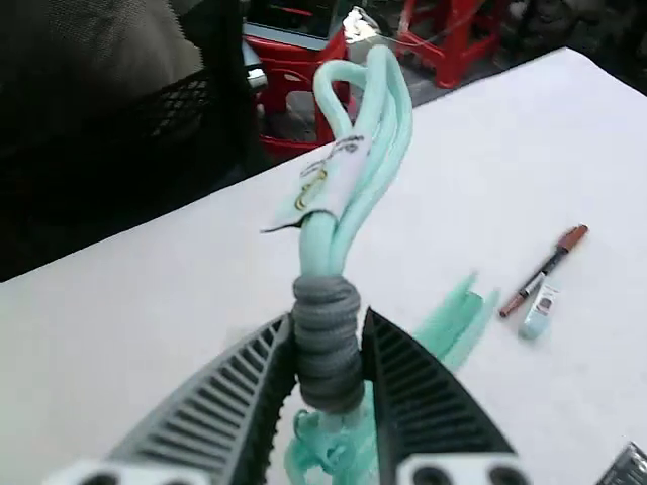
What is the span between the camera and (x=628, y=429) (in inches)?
13.96

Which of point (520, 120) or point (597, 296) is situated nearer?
point (597, 296)

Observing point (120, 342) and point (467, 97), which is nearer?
point (120, 342)

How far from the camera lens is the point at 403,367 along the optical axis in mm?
107

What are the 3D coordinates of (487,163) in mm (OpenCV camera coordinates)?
(198, -97, 555)

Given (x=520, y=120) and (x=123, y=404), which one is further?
(x=520, y=120)

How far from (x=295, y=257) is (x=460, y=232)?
17.7 centimetres

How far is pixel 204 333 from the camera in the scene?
1.382 ft

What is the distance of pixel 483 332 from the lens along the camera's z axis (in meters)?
0.41

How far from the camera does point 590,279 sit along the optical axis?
17.52 inches

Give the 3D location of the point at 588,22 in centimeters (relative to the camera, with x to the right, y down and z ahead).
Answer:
(118.4, -99.1, 204.5)

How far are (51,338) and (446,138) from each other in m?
0.49

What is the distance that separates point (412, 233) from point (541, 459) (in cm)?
23.5

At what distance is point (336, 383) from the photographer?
121mm

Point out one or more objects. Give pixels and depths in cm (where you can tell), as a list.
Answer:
- pouch (356,152)
- pen (544,271): 44.7 cm

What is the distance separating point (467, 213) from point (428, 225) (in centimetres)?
4.8

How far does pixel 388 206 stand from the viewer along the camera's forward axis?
20.26 inches

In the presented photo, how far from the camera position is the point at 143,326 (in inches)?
16.86
